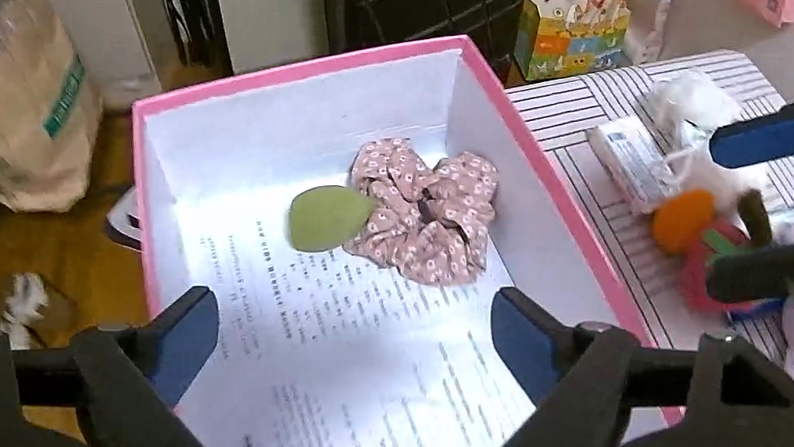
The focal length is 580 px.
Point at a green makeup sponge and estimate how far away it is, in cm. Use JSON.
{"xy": [328, 217], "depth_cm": 35.7}
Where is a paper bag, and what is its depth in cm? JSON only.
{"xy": [14, 116], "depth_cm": 84.5}
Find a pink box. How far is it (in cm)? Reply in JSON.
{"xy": [553, 179], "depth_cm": 28.3}
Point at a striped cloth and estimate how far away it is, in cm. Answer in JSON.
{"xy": [600, 97], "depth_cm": 46.4}
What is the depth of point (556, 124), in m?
0.447
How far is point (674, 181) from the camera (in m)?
0.373
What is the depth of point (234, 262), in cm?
37.0
